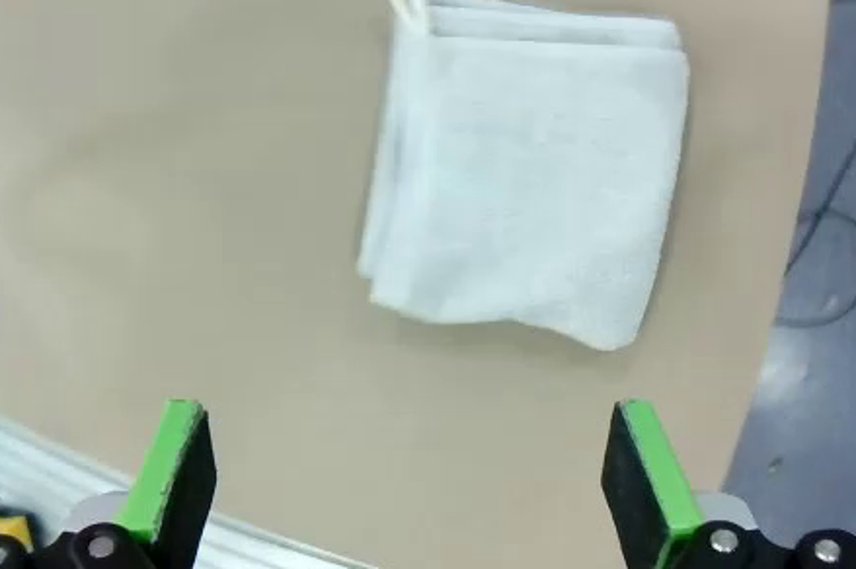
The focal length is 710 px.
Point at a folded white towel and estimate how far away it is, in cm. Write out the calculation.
Location: (527, 188)
Opposite edges: (493, 320), (544, 9)
Apparent span = sqrt((544 - 493)^2 + (320 - 9)^2) = 315 px
Physical span ≈ 18.3 cm
Distance from the camera = focal length * physical span / apparent span = 710 * 18.3 / 315 = 41.2 cm
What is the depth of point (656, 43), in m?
0.376
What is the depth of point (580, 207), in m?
0.382
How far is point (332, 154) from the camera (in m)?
0.446
